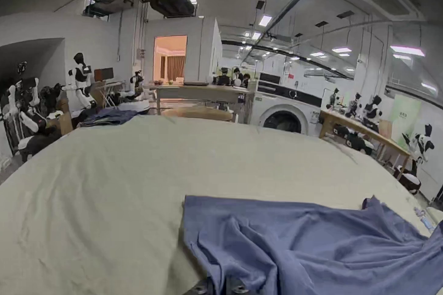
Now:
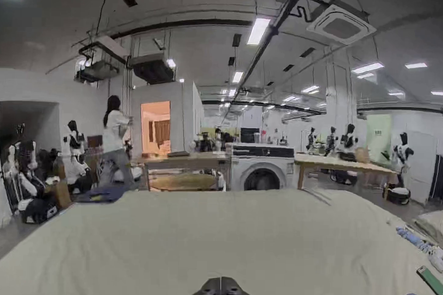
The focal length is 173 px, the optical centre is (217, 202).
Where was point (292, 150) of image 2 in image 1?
[319, 99]
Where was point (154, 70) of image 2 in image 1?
[172, 3]
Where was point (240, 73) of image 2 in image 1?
[269, 18]
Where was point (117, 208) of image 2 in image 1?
[124, 129]
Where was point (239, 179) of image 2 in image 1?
[259, 117]
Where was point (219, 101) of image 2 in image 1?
[241, 43]
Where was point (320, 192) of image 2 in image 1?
[343, 148]
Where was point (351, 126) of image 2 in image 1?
[377, 98]
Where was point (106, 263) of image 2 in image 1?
[107, 184]
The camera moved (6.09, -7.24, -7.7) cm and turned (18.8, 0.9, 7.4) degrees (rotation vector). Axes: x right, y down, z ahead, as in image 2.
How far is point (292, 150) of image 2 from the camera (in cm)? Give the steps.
Match in image 1: (319, 99)
Lens distortion: too large to triangulate
Depth ≈ 146.7 cm
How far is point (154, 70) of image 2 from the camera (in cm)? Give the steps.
Match in image 1: (172, 3)
Lens distortion: too large to triangulate
Depth ≈ 411.0 cm
